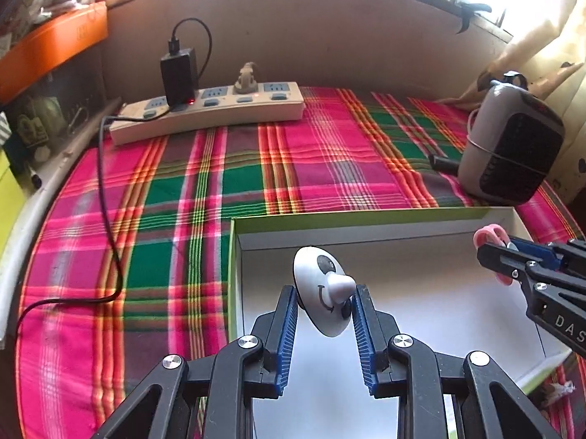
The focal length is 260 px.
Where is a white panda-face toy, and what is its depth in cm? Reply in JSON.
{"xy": [323, 292], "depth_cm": 10.5}
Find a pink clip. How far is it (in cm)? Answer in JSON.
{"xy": [488, 233], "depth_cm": 15.4}
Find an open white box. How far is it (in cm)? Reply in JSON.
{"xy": [405, 227], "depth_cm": 18.2}
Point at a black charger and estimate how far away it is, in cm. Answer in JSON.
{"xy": [178, 74], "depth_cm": 21.8}
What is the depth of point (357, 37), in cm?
35.3
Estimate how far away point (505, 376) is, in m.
0.05
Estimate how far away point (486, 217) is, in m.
0.20
